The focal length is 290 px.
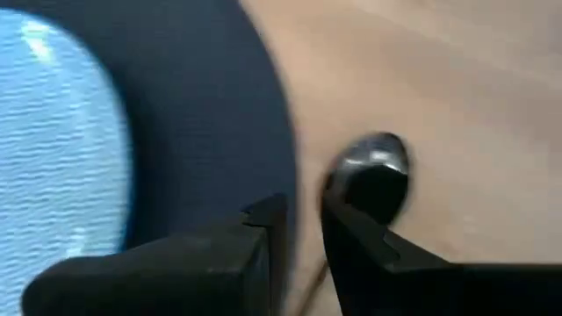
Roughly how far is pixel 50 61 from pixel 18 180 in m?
0.064

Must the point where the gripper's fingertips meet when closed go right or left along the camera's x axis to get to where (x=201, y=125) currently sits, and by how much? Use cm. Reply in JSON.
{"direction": "left", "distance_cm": 5.2}

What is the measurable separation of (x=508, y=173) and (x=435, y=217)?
0.041 m

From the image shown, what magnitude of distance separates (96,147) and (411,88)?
0.162m

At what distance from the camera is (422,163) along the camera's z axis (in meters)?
0.142

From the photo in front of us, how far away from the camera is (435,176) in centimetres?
14.1

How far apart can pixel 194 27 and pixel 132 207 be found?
0.346 ft

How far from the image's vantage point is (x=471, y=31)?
0.492ft

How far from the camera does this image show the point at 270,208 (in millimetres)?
89

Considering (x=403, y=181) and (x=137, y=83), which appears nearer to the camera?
(x=403, y=181)

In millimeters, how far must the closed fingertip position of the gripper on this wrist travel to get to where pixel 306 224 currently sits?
37

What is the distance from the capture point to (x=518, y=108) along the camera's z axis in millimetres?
141

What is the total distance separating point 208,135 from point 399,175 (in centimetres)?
9.8

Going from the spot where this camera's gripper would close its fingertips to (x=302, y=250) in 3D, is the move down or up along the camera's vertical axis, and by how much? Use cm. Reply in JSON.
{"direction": "down", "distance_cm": 2.7}

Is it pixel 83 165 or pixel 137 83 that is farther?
pixel 137 83

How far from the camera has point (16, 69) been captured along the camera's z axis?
0.507 feet

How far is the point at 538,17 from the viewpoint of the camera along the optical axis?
0.147 metres

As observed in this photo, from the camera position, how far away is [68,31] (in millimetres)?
173

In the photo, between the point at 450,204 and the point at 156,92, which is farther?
the point at 156,92

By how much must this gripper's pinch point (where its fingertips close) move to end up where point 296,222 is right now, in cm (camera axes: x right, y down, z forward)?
(-0.2, 1.3, 3.4)

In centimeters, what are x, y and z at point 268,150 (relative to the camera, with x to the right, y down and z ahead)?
(-0.6, -0.4, 14.8)

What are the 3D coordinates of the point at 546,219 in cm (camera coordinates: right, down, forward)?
(12.4, 2.8, 13.2)

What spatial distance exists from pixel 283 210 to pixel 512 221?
117 mm

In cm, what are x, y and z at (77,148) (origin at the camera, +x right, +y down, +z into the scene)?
(-10.0, -0.5, 14.1)

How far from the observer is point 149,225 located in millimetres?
147
